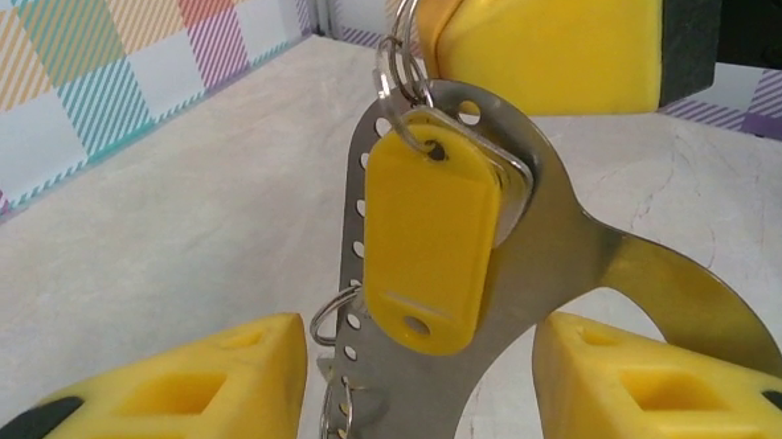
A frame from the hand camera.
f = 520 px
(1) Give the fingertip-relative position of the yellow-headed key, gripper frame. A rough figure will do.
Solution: 0 centimeters right / 2 centimeters up / 0 centimeters forward.
